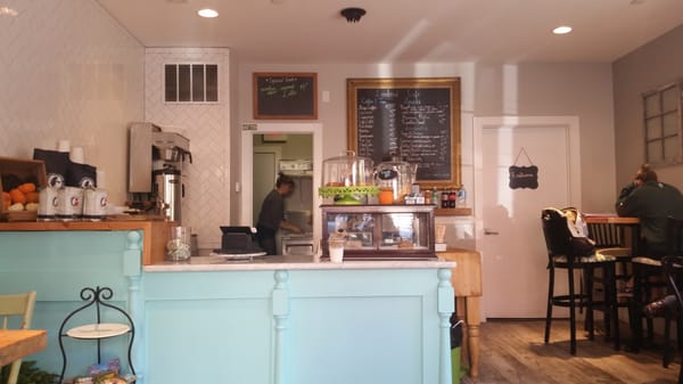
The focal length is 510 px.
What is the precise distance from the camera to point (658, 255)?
380 centimetres

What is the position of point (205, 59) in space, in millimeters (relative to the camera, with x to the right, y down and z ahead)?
(-1238, -1202, 4680)

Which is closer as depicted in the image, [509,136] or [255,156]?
[509,136]

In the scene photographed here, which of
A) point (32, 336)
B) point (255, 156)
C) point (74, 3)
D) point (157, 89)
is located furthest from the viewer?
point (255, 156)

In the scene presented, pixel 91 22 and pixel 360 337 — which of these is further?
pixel 91 22

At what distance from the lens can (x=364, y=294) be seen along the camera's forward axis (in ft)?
8.29

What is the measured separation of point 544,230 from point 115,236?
3.32 meters

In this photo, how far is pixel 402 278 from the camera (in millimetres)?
2535

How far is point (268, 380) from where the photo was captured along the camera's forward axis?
250cm

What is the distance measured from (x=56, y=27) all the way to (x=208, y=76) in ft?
5.38

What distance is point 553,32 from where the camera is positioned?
14.2 feet

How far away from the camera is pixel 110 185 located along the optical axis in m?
3.84

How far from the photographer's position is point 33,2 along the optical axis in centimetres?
292

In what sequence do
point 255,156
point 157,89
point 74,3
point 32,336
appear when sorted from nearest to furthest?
point 32,336 → point 74,3 → point 157,89 → point 255,156

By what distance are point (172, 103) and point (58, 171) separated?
6.32ft

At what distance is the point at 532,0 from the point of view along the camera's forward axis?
366 centimetres

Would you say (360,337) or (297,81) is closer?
(360,337)

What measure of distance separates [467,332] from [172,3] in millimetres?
3077

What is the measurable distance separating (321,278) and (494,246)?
322 cm

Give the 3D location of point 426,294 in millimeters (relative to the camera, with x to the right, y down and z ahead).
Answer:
(419, 506, 2539)

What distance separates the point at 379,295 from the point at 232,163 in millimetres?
2639

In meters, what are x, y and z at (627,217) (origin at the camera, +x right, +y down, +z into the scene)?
(2.29, 0.20, 4.11)

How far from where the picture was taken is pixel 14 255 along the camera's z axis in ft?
7.71
